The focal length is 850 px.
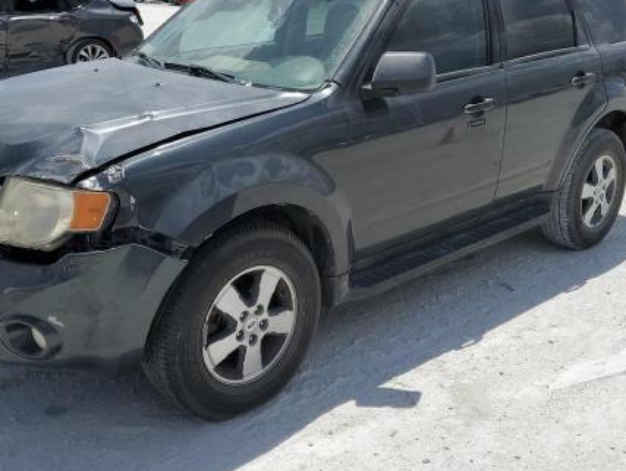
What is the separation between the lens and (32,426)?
348cm

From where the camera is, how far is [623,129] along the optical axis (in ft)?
18.7

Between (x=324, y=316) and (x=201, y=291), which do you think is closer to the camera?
(x=201, y=291)

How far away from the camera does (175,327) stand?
10.4 feet

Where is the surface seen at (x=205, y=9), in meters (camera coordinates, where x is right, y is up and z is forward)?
(-0.60, 1.26, 4.68)

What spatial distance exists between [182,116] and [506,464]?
184cm

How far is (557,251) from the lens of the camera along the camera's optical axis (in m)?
5.57

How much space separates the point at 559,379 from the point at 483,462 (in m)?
0.83

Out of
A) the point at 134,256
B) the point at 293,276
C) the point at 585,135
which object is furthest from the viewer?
the point at 585,135

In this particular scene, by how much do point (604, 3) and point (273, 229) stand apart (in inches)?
128

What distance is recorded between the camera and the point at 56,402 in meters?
3.66

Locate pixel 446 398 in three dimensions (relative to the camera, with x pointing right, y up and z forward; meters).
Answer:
(0.58, -0.71, 3.77)

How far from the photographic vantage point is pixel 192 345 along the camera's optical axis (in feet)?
10.6

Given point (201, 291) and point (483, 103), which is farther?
point (483, 103)

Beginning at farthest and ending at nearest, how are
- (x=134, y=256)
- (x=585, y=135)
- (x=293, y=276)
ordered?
(x=585, y=135), (x=293, y=276), (x=134, y=256)

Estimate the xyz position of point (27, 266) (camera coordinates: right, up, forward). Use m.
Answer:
(-1.01, -0.11, 2.98)

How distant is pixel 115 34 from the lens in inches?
438

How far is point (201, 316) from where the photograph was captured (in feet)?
10.6

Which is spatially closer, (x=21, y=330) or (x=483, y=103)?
(x=21, y=330)

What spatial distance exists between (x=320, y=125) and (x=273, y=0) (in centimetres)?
106

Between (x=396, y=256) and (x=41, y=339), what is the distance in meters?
1.81

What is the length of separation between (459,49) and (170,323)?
2.15 meters

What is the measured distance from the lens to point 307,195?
353cm
